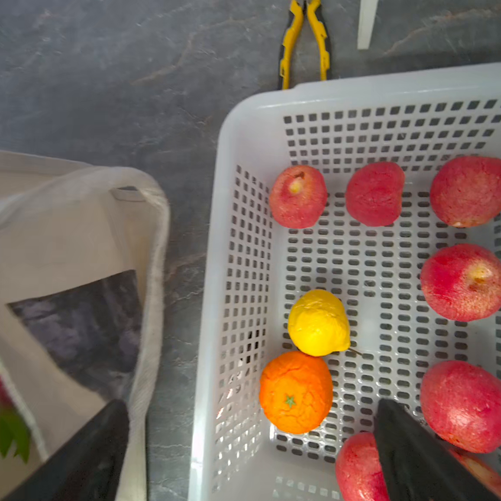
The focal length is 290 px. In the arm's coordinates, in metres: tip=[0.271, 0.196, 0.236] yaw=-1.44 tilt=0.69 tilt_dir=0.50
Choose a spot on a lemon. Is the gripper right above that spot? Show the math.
Lemon: at (318, 321)
Where the gripper would land: (302, 344)
Gap right in the image ≈ 0.015 m
Gap up in the image ≈ 0.019 m
Image right, in the arm's axes = (cos(yaw), sin(yaw)) = (cos(-1.44), sin(-1.44)) = (0.130, -0.991)
Image up, in the arm's axes = (-sin(yaw), cos(yaw)) = (0.991, 0.130)
Move = gap right * image right + gap up * image up = 0.015 * (0.130, -0.991) + 0.019 * (0.991, 0.130) = (0.021, -0.012) m
Goal = tip + move = (0.271, 0.196) + (0.021, -0.012) = (0.292, 0.184) m
Distance to move = sqrt(0.021^2 + (-0.012)^2) = 0.024 m
Lined up (within 0.02 m)? 0.024 >= 0.02, so no
